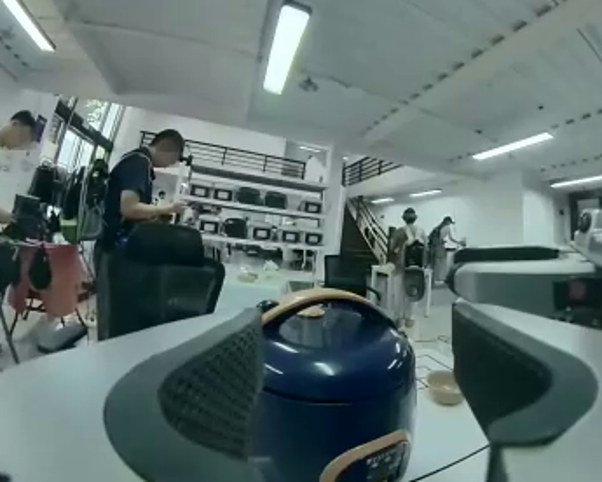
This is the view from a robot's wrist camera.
Q: Along the viewing direction, how far away is the cooker at (332,402)?
(1) 0.2 metres
(2) 0.3 metres
(3) 0.5 metres
A: 2
Q: camera to pixel (430,109) distance pls
(1) 4.2 metres
(2) 2.4 metres
(3) 7.5 metres
A: 2
Q: distance from camera to pixel (573,21)?
(1) 1.2 metres
(2) 0.7 metres
A: 2
Q: Tell me the distance between the camera and pixel (341,9).
(1) 0.5 metres
(2) 1.5 metres
(3) 1.0 metres
(4) 0.7 metres
A: 2
Q: How far apart, point to point, are pixel (287,282) and the cooker at (332,402)?
(1) 1.4 metres
(2) 2.6 metres
A: 2
